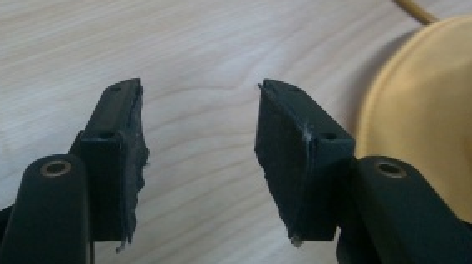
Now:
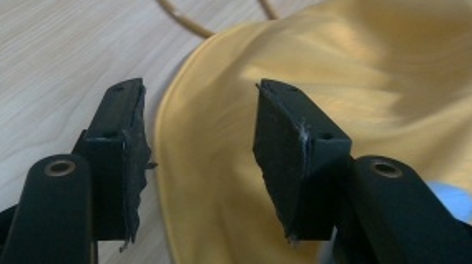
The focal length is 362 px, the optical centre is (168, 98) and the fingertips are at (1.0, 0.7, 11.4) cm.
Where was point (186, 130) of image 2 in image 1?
[414, 115]
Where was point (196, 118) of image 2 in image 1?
[436, 104]
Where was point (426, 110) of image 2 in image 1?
out of view
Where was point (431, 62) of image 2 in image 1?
out of view
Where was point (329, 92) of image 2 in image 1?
out of view
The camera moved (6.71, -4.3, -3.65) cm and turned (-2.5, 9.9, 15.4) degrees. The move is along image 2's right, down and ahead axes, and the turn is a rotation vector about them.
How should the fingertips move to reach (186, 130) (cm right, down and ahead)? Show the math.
In image 1: (414, 115)
Lens distortion: small
Without the rotation = (414, 115) rotated by (2.5, -9.9, -15.4) degrees = (327, 46)
Disparity in x = 327 − 186 = 141 px
Pixels from centre = 327 − 168 = 159 px
Depth = (focal length × move right − pixels from centre × move ahead) / disparity = (362 × 6.71 − 159 × (-3.65)) / 141 = (2429.02 − (-580.35)) / 141 = 3009.37 / 141 = 21.3 cm
Right of the camera = (x − centre x) × depth / focal length = (186 − 168) × 21.3 / 362 = 1.1 cm
Down from the camera = (y − centre y) × depth / focal length = (130 − 98) × 21.3 / 362 = 1.9 cm
From the fingertips = (right, down, depth) − fingertips = (1.1, 1.9, 21.3) − (1.0, 0.7, 11.4) = (0.1, 1.2, 9.9) cm
Between the fingers? no
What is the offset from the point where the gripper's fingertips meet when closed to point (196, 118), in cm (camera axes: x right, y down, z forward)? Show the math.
In image 1: (436, 104)
Lens distortion: small
Without the rotation = (436, 104) rotated by (2.5, -9.9, -15.4) degrees = (342, 32)
Disparity in x = 342 − 196 = 146 px
Pixels from centre = 342 − 168 = 174 px
Depth = (focal length × move right − pixels from centre × move ahead) / disparity = (362 × 6.71 − 174 × (-3.65)) / 146 = (2429.02 − (-635.1)) / 146 = 3064.12 / 146 = 21.0 cm
Right of the camera = (x − centre x) × depth / focal length = (196 − 168) × 21.0 / 362 = 1.6 cm
Down from the camera = (y − centre y) × depth / focal length = (118 − 98) × 21.0 / 362 = 1.2 cm
From the fingertips = (right, down, depth) − fingertips = (1.6, 1.2, 21.0) − (1.0, 0.7, 11.4) = (0.6, 0.5, 9.6) cm
Between the fingers? no
